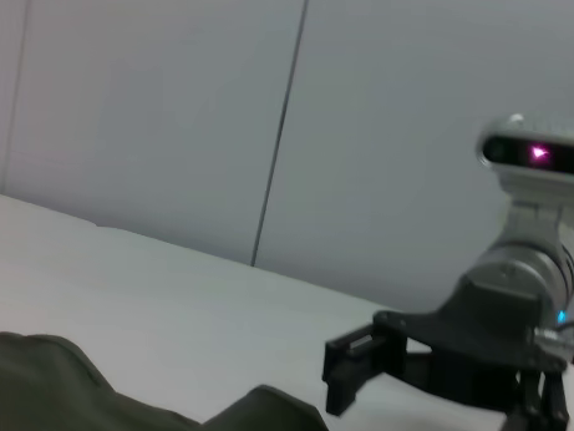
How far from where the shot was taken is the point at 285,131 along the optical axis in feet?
3.063

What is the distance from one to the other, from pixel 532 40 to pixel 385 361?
1.742ft

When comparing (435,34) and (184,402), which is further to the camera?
(435,34)

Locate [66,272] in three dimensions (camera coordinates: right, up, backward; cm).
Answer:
(-21.5, -5.5, -73.4)

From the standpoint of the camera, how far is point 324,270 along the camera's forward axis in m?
0.933

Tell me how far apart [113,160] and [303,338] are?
0.444 m

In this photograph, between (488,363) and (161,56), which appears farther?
(161,56)

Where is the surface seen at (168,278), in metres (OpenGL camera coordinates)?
(-0.125, -0.066, -0.795)

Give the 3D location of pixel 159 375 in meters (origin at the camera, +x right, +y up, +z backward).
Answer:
(-0.089, -0.112, -0.528)

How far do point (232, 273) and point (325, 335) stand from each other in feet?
0.638

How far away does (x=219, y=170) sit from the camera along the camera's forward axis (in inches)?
37.95

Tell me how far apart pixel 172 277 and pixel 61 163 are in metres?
0.329

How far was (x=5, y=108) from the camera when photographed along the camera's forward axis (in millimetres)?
1049

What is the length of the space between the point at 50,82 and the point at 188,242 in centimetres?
29.3

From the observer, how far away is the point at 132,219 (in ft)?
3.303

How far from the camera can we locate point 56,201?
103.9cm

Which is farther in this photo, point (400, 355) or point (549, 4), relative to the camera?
point (549, 4)

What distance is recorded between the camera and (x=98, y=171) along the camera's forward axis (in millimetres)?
1016

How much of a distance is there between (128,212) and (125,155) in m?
0.077

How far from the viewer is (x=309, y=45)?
0.915 m

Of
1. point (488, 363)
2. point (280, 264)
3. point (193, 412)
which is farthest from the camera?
point (280, 264)

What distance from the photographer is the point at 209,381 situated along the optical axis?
53.8 cm

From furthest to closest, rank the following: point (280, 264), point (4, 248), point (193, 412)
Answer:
point (280, 264), point (4, 248), point (193, 412)
